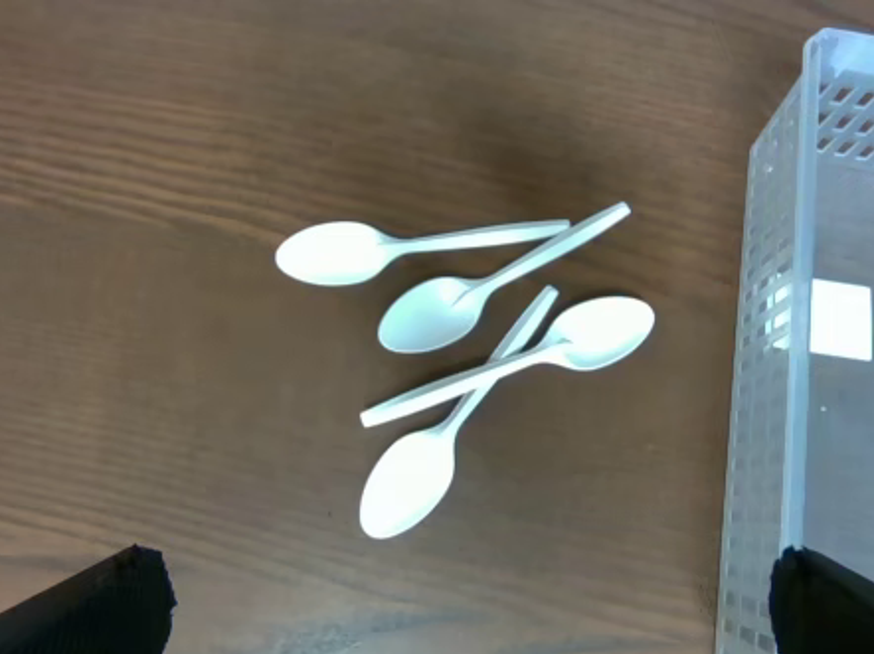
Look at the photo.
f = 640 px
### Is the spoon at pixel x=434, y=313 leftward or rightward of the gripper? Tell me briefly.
Easy: left.

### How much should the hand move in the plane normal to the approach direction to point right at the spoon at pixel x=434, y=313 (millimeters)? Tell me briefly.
Shift 15 millimeters left and 62 millimeters down.

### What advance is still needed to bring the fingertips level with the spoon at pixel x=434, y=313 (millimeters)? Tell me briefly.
Approximately 257 millimeters.

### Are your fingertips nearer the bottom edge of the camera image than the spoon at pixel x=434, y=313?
Yes.

